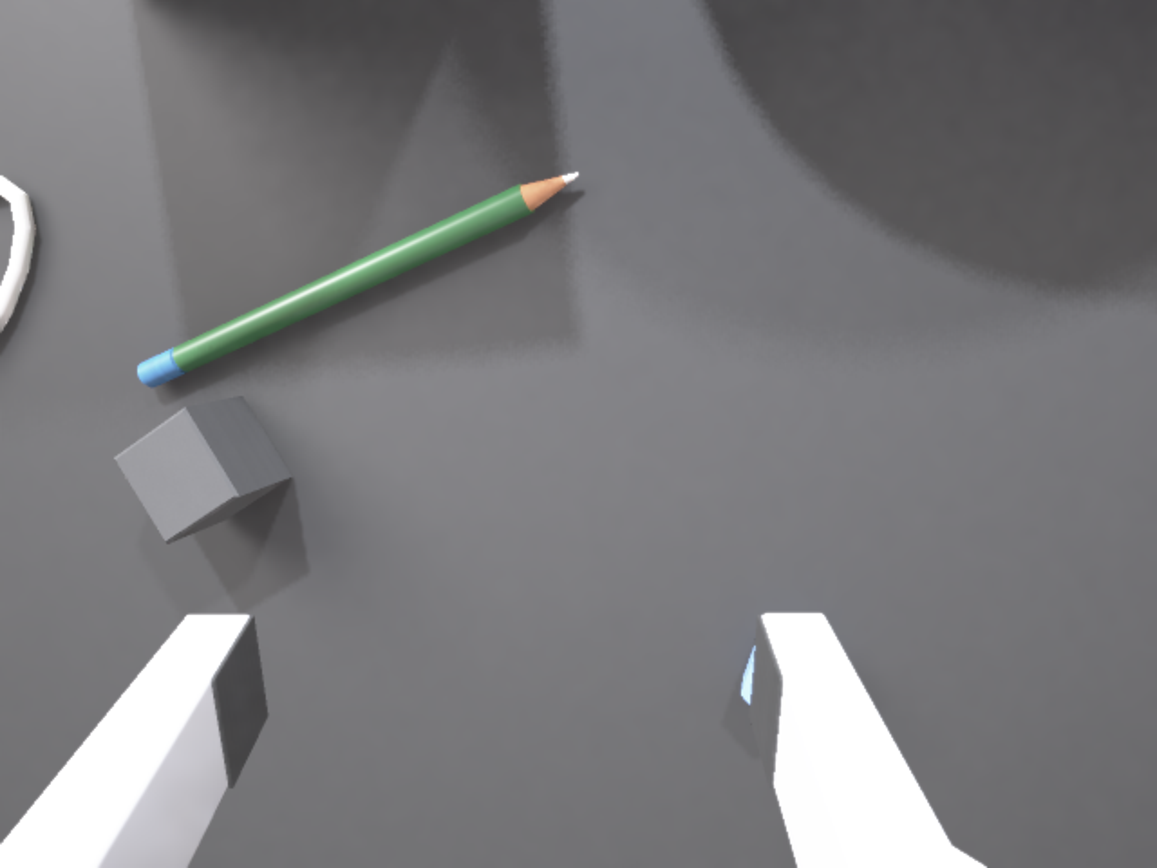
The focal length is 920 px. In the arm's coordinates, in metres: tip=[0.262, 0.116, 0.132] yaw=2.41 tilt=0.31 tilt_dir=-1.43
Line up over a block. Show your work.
Block: at (201, 467)
Going straight down, the gripper lands at: (618, 520)
Error right in the image ≈ -0.096 m
Error up in the image ≈ 0.013 m
Image right, in the arm's axes = (cos(yaw), sin(yaw)) = (cos(2.41), sin(2.41)) = (-0.744, 0.668)
Image up, in the arm's axes = (-sin(yaw), cos(yaw)) = (-0.668, -0.744)
Move = error right × image right + error up × image up = -0.096 × (-0.744, 0.668) + 0.013 × (-0.668, -0.744) = (0.063, -0.074) m
Goal = tip + move = (0.262, 0.116) + (0.063, -0.074) = (0.325, 0.042) m
Distance to move = √(0.063² + (-0.074)²) = 0.097 m
Lined up already (within 0.02 m)? 0.097 ≥ 0.02, so no
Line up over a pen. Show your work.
Pen: at (351, 279)
Going straight down, the gripper lands at: (618, 520)
Error right in the image ≈ -0.065 m
Error up in the image ≈ 0.057 m
Image right, in the arm's axes = (cos(yaw), sin(yaw)) = (cos(2.41), sin(2.41)) = (-0.744, 0.668)
Image up, in the arm's axes = (-sin(yaw), cos(yaw)) = (-0.668, -0.744)
Move = error right × image right + error up × image up = -0.065 × (-0.744, 0.668) + 0.057 × (-0.668, -0.744) = (0.010, -0.086) m
Goal = tip + move = (0.262, 0.116) + (0.010, -0.086) = (0.272, 0.030) m
Distance to move = √(0.010² + (-0.086)²) = 0.087 m
Lined up already (within 0.02 m)? 0.087 ≥ 0.02, so no
